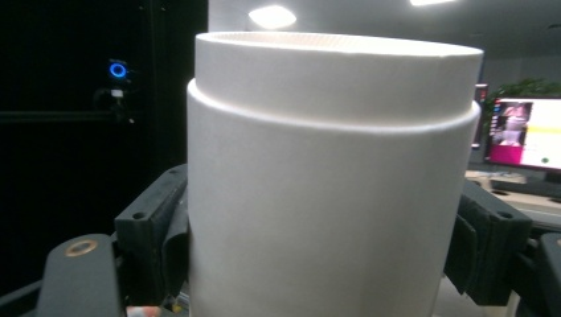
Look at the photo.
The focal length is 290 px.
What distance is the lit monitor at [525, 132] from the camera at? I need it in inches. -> Somewhere near 56.8 in.
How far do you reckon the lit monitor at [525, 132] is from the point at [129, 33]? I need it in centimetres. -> Estimated: 201.9 cm.
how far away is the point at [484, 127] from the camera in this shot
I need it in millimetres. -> It's 1542 mm away.
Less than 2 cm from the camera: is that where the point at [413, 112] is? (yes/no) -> no
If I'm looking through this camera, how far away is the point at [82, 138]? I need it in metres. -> I'd say 1.274 m.
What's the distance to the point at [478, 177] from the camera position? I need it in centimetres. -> Estimated at 153.3 cm.
